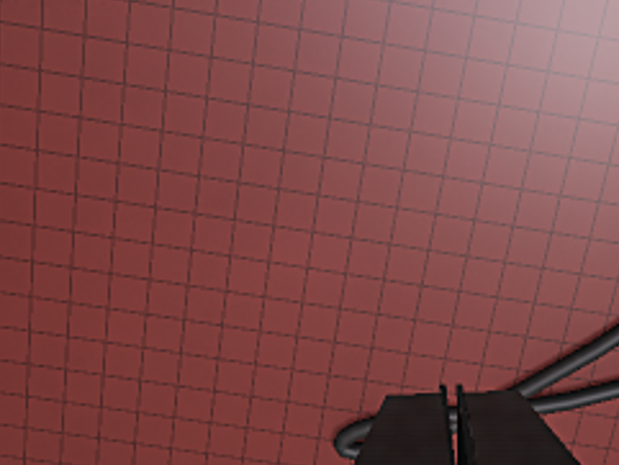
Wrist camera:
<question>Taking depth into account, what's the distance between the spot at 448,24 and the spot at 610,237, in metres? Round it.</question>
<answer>0.09</answer>
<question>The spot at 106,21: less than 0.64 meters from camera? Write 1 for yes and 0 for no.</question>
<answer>1</answer>
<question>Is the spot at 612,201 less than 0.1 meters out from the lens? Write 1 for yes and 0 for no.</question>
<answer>0</answer>
